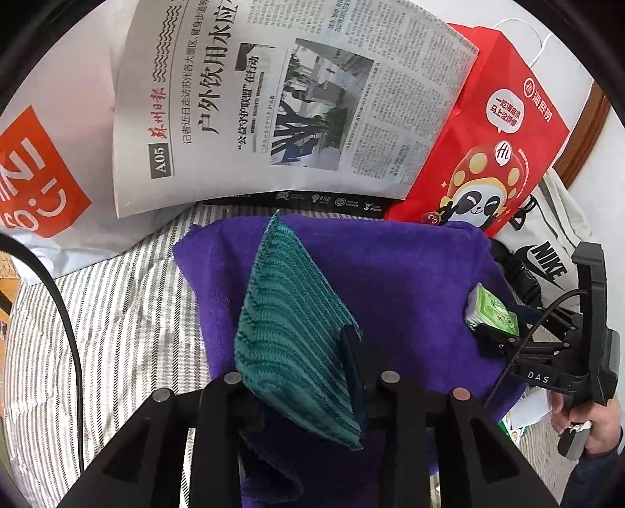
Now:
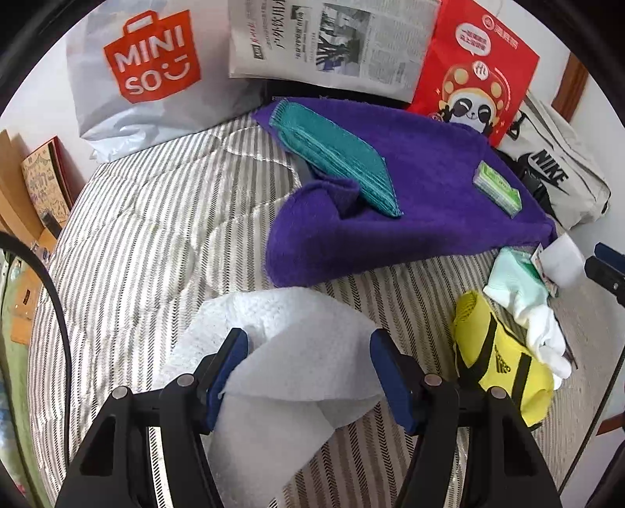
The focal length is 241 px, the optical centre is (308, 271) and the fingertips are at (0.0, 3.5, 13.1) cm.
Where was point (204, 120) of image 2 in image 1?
[114, 247]
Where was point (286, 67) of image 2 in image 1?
[216, 173]
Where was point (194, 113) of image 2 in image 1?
[95, 243]
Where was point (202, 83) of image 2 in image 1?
[92, 208]
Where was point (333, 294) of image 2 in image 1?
out of view
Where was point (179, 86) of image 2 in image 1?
[63, 222]
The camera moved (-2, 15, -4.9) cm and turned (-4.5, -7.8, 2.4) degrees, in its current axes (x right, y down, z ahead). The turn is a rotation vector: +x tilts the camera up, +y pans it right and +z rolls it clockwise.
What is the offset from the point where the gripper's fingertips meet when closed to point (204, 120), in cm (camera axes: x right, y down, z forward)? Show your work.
Match in image 1: (114, 247)
Lens distortion: too large to triangulate
Depth ≈ 22.3 cm
Right of the camera ≈ -12.3 cm
Down from the camera ≈ -17.8 cm
Offset = (right, down, depth) − fingertips = (-12.3, -17.8, 22.3) − (0.0, 3.5, 13.1) = (-12.3, -21.3, 9.2) cm
If I closed now, would that point be between the fingertips? no
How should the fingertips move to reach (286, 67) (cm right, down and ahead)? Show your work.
Match in image 1: (216, 173)
Lens distortion: too large to triangulate
Depth ≈ 18.8 cm
Right of the camera ≈ -2.5 cm
Down from the camera ≈ -22.1 cm
Offset = (right, down, depth) − fingertips = (-2.5, -22.1, 18.8) − (0.0, 3.5, 13.1) = (-2.5, -25.6, 5.7) cm
If I closed now, would that point be between the fingertips? no
